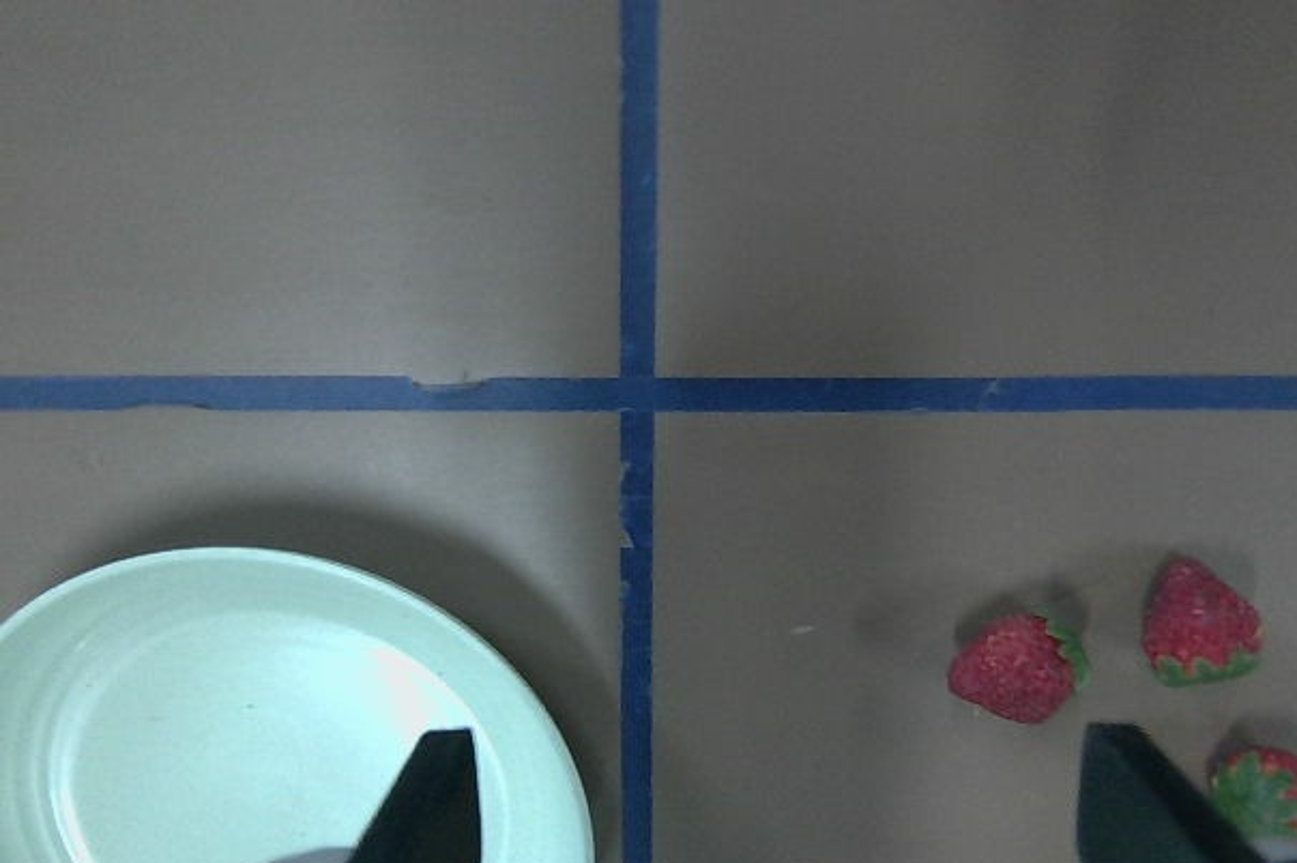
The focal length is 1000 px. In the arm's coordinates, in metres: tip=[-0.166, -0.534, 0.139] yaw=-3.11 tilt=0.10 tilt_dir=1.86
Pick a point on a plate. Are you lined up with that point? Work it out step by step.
Plate: at (217, 709)
Spot straight below the gripper: (742, 506)
Gap right in the picture ≈ -0.159 m
Gap up in the picture ≈ -0.059 m
Picture right, in the arm's axes = (cos(yaw), sin(yaw)) = (cos(-3.11), sin(-3.11)) = (-1.000, -0.032)
Picture up, in the arm's axes = (-sin(yaw), cos(yaw)) = (0.032, -1.000)
Move = gap right · picture right + gap up · picture up = -0.159 · (-1.000, -0.032) + (-0.059) · (0.032, -1.000) = (0.157, 0.064) m
Goal = tip + move = (-0.166, -0.534) + (0.157, 0.064) = (-0.009, -0.470) m
Length of the move = √(0.157² + 0.064²) = 0.170 m
Lined up (within 0.02 m)? 0.170 ≥ 0.02, so no
